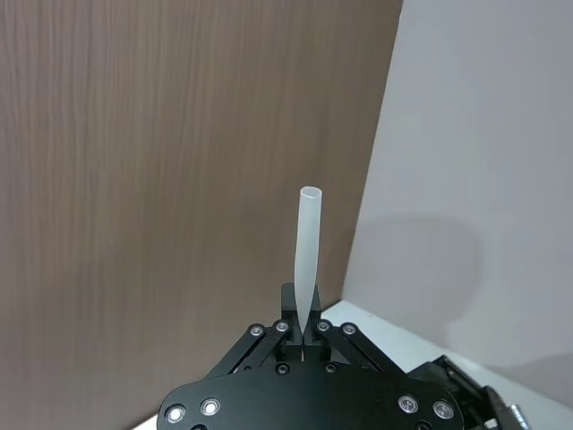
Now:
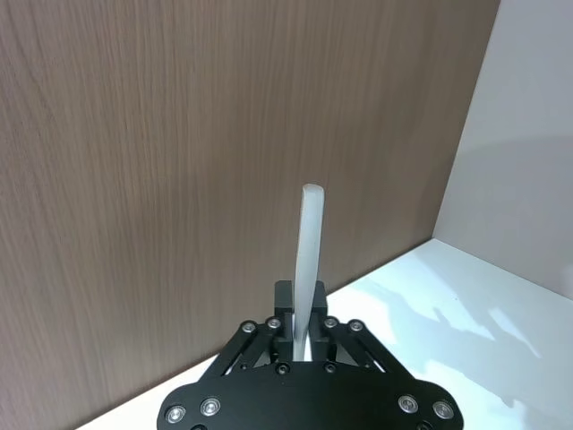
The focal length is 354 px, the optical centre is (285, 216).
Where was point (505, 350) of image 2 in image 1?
hidden
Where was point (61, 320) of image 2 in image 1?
out of view
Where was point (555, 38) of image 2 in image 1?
[422, 137]
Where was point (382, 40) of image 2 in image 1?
[282, 136]
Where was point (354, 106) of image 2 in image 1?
[258, 190]
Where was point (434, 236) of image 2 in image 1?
[343, 298]
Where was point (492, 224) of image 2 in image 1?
[391, 286]
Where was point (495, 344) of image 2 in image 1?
hidden
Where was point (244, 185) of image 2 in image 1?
[153, 265]
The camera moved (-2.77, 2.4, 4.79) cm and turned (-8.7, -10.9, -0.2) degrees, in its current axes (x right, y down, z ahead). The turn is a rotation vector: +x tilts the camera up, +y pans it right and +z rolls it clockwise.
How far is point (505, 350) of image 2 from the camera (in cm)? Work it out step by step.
In image 1: hidden, so can't triangulate
Depth ≈ 48.8 cm
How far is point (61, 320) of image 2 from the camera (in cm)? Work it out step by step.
In image 1: out of view, so can't triangulate
Depth ≈ 28.8 cm
